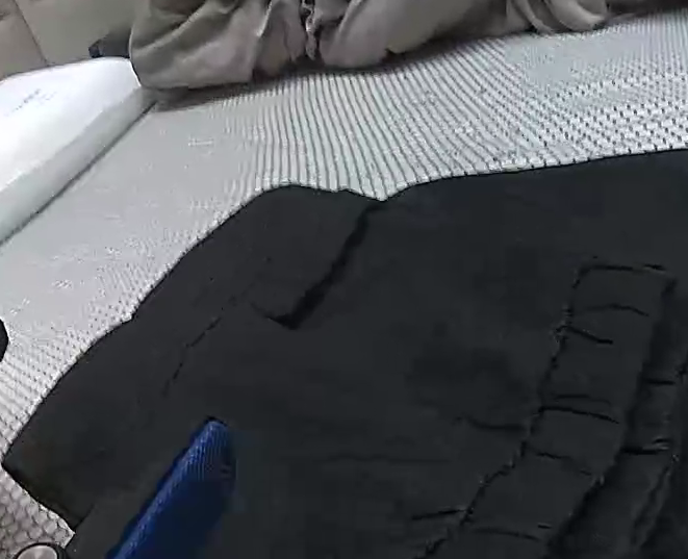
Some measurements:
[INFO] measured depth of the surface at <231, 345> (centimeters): 33.5
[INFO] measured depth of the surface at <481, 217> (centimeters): 34.9
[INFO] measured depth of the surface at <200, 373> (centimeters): 32.9
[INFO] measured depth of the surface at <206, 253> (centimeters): 42.0
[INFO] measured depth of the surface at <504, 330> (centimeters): 26.8
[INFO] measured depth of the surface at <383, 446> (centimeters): 24.7
